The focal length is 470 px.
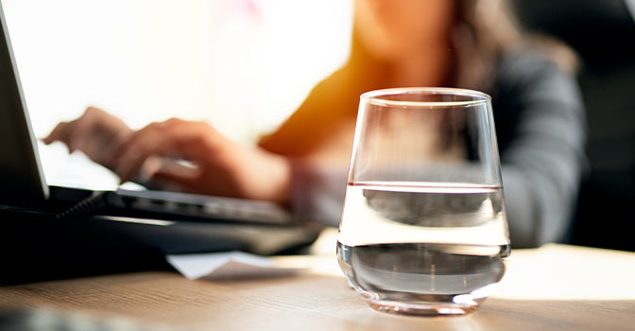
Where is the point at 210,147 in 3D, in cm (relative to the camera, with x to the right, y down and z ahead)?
(-14, -2, 63)

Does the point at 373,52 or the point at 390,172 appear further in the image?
the point at 373,52

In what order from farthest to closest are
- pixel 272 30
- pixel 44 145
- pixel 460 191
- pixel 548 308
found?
pixel 272 30
pixel 44 145
pixel 548 308
pixel 460 191

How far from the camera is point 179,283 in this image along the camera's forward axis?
326 mm

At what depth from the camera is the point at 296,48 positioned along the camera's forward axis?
2287mm

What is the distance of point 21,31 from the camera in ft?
1.20

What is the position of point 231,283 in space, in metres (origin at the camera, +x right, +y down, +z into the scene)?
(-0.06, 0.08, 0.33)

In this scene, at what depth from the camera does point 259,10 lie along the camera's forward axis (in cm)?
221

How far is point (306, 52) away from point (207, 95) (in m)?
1.34

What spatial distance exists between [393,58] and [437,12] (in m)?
0.26

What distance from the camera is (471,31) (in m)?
1.37

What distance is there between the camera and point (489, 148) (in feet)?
0.81

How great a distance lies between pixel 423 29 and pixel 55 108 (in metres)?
1.15

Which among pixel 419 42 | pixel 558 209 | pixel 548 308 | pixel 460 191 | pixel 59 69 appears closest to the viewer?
pixel 460 191

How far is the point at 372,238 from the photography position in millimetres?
235

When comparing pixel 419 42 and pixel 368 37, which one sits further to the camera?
pixel 368 37

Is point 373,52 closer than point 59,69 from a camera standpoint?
No

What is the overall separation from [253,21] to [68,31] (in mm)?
1754

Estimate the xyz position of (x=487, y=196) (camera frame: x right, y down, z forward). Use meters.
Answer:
(0.08, 0.02, 0.24)

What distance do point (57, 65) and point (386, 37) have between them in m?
1.19

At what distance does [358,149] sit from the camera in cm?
25

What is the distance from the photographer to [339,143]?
1730 mm

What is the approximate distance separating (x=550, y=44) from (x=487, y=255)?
1275 mm
